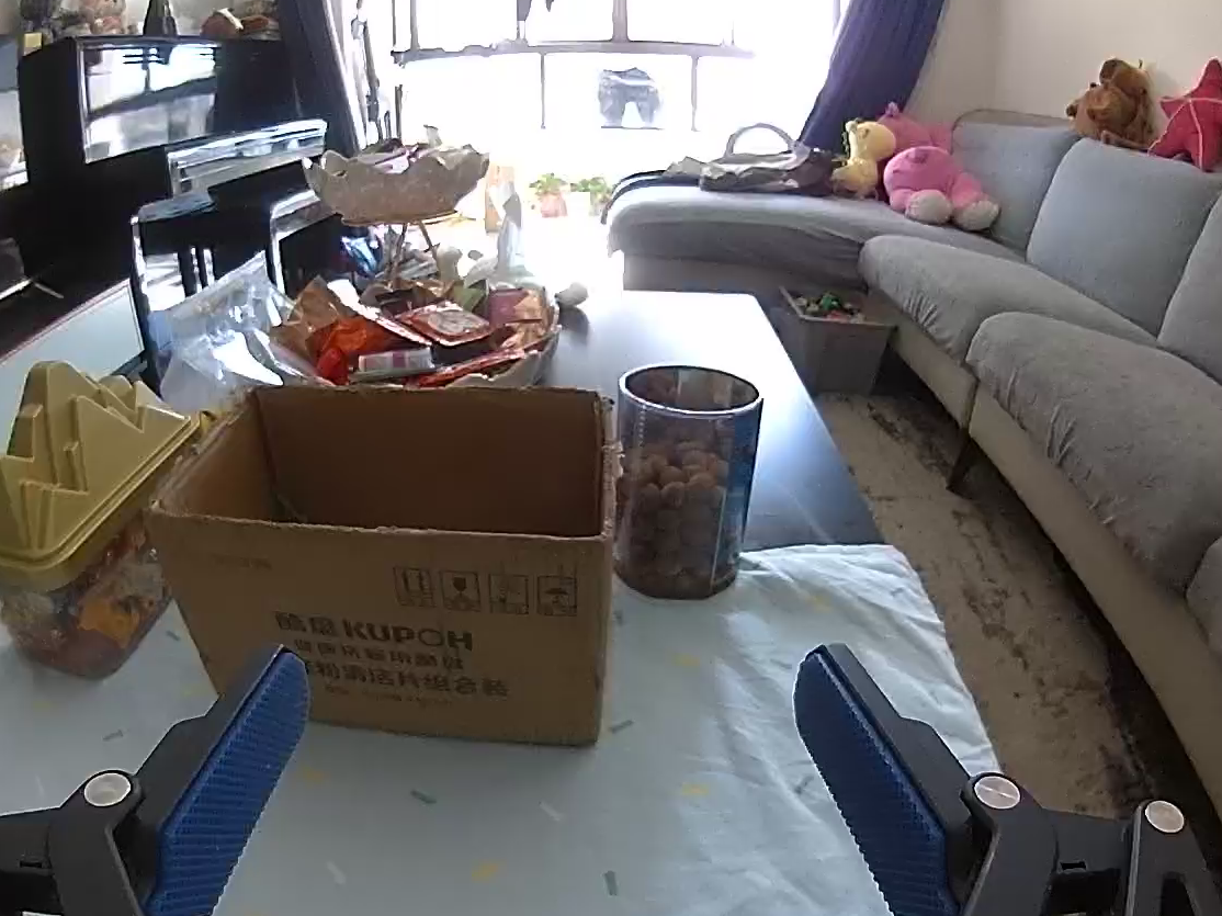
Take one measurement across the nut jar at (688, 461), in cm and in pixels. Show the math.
True size ≈ 16.6 cm
Edge pixels: (687, 599), (690, 366)
Apparent size = √((690 - 687)² + (599 - 366)²) = 233 px
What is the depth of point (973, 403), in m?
1.16
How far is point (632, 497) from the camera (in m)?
0.45
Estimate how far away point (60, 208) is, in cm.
140.8
